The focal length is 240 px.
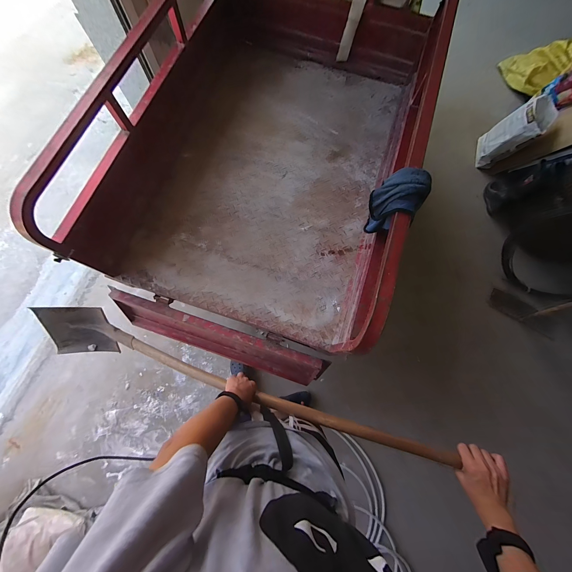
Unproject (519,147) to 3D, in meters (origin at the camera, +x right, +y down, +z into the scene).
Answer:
(1.658, -0.985, 1.736)

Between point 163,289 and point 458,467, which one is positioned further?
point 163,289

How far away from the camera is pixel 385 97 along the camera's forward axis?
1.334 metres

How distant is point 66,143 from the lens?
0.698 metres

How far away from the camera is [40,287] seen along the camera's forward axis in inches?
63.94

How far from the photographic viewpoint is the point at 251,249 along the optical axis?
107.2 cm

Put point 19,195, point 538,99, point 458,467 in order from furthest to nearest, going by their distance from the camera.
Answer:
point 538,99
point 19,195
point 458,467

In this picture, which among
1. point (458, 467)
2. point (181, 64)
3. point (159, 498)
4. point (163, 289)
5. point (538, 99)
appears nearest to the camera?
point (159, 498)

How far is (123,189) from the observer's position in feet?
3.078

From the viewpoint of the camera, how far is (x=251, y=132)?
125.0cm

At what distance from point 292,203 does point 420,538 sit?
6.066ft

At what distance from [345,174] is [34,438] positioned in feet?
7.229

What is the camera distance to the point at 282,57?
1385mm

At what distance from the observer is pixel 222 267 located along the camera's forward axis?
106.3cm

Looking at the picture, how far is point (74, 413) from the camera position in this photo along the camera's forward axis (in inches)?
54.80

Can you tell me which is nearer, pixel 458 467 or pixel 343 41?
pixel 458 467

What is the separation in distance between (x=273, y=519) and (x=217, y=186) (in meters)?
1.190

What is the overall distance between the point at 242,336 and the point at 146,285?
0.453 metres

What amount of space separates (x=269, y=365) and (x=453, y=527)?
1.261m

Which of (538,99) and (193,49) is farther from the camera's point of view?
(538,99)

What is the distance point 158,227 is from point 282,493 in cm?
105.7

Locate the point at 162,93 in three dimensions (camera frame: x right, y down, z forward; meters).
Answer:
(-0.495, -0.774, 0.985)

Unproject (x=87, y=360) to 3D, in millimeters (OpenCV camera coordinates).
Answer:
(-1216, 460, 1501)
